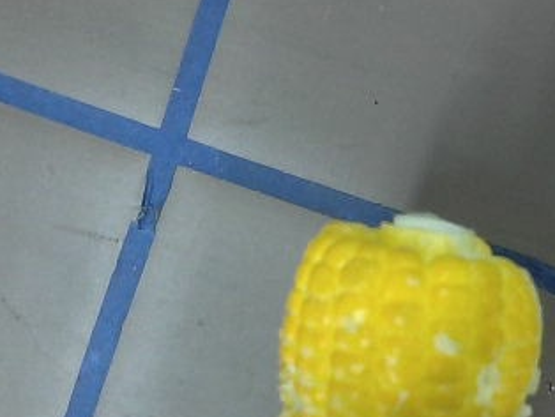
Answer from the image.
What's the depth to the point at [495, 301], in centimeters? Approximately 14.2cm.
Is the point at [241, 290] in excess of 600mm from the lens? No
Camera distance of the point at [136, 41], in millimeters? Roughly 298mm from the viewpoint.
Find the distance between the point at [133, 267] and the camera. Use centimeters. Somewhere near 30.5cm.
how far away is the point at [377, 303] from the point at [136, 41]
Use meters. Just about 0.188m.
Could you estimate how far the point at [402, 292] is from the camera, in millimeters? Somewhere near 140mm.
